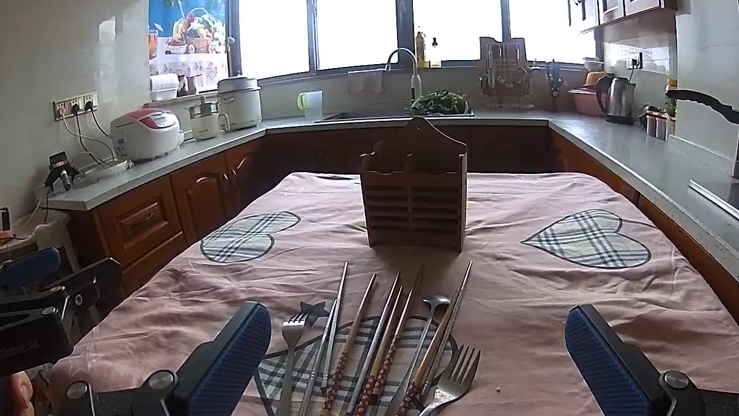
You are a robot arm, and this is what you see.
Question: Would you mind estimating how wide the wooden slatted utensil holder @ (413, 175) is? Answer in a sentence.
Answer: The width across the wooden slatted utensil holder @ (413, 175) works out to 5.9 inches.

Question: which of the wooden slatted utensil holder @ (413, 175) and the spoon does the camera see from farther away
Answer in a sentence.
Answer: Of the wooden slatted utensil holder @ (413, 175) and the spoon, the one with the larger depth is the wooden slatted utensil holder.

Question: Identify the one closer to the camera: the kettle @ (614, 90) or the metal fork @ (452, 387). Answer in a sentence.
Answer: Looking at the kettle @ (614, 90) and the metal fork @ (452, 387), what sits nearer the lens is the metal fork.

Question: Not the pixel distance, the real one: how far is the metal fork @ (452, 387) from the kettle @ (614, 90)? Answer in a sentence.
Answer: The actual distance between the metal fork @ (452, 387) and the kettle @ (614, 90) is close to 64.0 inches.

Question: Kindly provide the distance between the spoon @ (436, 301) and the wooden slatted utensil holder @ (413, 175). Answer in a sentence.
Answer: The straight-line distance between the spoon @ (436, 301) and the wooden slatted utensil holder @ (413, 175) is 7.0 inches.

